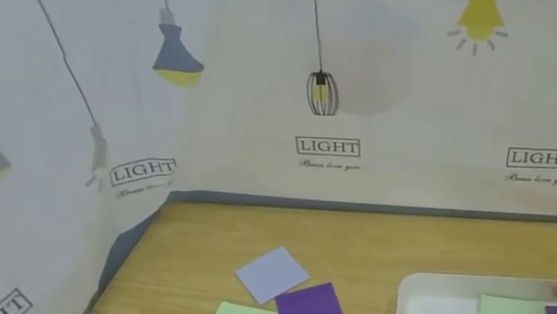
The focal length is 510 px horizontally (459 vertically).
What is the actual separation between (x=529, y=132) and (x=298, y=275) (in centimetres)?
37.3

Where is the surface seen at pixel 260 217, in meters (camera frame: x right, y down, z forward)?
(-0.025, 0.104, 0.815)

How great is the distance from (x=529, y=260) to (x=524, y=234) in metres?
0.073

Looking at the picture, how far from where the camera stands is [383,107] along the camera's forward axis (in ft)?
2.184

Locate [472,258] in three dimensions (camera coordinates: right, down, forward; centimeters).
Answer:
(26.3, 15.4, 66.3)

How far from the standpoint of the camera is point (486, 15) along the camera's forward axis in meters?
0.558

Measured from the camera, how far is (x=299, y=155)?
74.2 cm

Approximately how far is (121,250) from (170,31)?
1.172 feet

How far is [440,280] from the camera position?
0.590 metres

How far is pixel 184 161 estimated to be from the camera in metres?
0.756

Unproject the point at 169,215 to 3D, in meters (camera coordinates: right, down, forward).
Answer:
(-0.164, 0.102, 0.851)

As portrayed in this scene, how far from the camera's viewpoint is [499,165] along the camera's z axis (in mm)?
661

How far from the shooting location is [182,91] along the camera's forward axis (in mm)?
689

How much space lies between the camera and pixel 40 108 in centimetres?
56.7

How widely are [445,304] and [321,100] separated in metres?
0.328

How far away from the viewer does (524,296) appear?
580 millimetres
